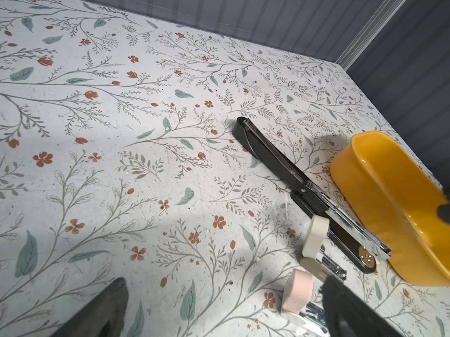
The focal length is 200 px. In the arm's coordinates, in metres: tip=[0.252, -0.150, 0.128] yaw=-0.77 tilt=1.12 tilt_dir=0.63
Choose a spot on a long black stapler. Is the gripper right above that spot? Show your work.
Long black stapler: pixel (356, 241)
Going straight down, the gripper lands at: (180, 308)
Error right in the picture ≈ 0.247 m
Error up in the picture ≈ 0.081 m
Picture right, in the arm's axes = (cos(yaw), sin(yaw)) = (cos(-0.77), sin(-0.77)) = (0.718, -0.696)
Picture up, in the arm's axes = (-sin(yaw), cos(yaw)) = (0.696, 0.718)
Move = error right * picture right + error up * picture up = 0.247 * (0.718, -0.696) + 0.081 * (0.696, 0.718) = (0.234, -0.114) m
New position = tip + move = (0.252, -0.150) + (0.234, -0.114) = (0.486, -0.264) m
Distance to move = sqrt(0.234^2 + (-0.114)^2) = 0.260 m
Lined up (within 0.02 m)? 0.260 >= 0.02, so no
